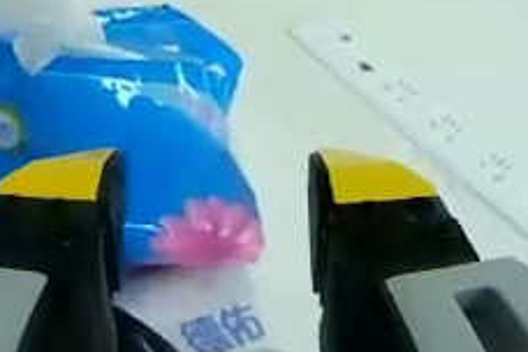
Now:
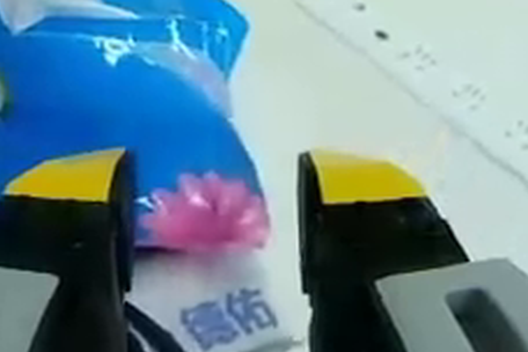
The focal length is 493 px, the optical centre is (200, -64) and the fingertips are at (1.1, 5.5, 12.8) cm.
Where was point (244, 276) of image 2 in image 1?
[236, 293]
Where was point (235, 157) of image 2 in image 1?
[235, 184]
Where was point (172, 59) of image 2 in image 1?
[179, 99]
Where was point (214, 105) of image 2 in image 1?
[217, 140]
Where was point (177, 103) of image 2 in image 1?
[183, 139]
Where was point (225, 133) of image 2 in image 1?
[227, 163]
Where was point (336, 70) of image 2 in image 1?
[323, 100]
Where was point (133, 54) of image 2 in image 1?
[143, 95]
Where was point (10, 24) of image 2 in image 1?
[27, 66]
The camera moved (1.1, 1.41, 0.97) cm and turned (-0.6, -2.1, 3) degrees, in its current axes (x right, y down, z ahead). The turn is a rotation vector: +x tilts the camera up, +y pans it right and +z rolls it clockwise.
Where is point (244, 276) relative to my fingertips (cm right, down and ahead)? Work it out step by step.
Match in image 1: (236, 293)
Lens distortion: too large to triangulate
Depth: about 13.9 cm
Right of the camera: about 1.5 cm
Down from the camera: about 11.7 cm
Offset = (right, down, depth) - fingertips = (1.5, 11.7, 13.9) - (1.1, 5.5, 12.8) = (0.4, 6.2, 1.1) cm
Is that point where the fingertips would close? no
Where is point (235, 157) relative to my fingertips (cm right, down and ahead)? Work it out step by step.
Match in image 1: (235, 184)
Lens distortion: too large to triangulate
Depth: about 13.2 cm
Right of the camera: about 1.0 cm
Down from the camera: about 6.4 cm
Offset = (right, down, depth) - fingertips = (1.0, 6.4, 13.2) - (1.1, 5.5, 12.8) = (-0.1, 0.9, 0.4) cm
Is that point where the fingertips would close? yes
